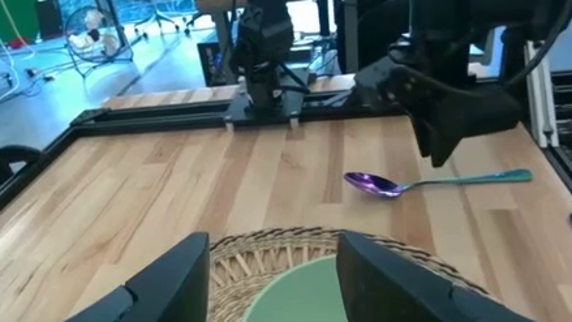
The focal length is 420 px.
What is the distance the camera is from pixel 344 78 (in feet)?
2.807

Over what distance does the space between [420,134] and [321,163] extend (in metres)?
0.196

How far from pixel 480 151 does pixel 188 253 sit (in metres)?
0.577

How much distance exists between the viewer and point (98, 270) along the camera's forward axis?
18.41 inches

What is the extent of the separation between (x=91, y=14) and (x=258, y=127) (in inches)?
180.80

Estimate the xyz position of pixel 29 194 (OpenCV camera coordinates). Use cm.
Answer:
(-41.8, 5.4, 63.9)

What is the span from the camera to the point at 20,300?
0.435 meters

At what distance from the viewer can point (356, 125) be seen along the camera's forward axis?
0.701m

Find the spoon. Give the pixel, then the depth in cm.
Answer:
[430, 181], 54.5 cm

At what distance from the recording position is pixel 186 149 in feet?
2.319

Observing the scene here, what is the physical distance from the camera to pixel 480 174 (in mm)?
549

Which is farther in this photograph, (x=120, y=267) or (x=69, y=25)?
(x=69, y=25)

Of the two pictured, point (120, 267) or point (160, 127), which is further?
point (160, 127)

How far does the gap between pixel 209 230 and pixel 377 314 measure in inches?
17.55

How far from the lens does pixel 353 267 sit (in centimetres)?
9.5

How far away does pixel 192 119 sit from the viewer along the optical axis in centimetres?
76.8

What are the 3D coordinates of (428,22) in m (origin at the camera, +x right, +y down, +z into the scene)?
(0.130, -0.128, 0.413)

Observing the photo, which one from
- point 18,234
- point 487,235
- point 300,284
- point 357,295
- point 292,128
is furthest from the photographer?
point 292,128
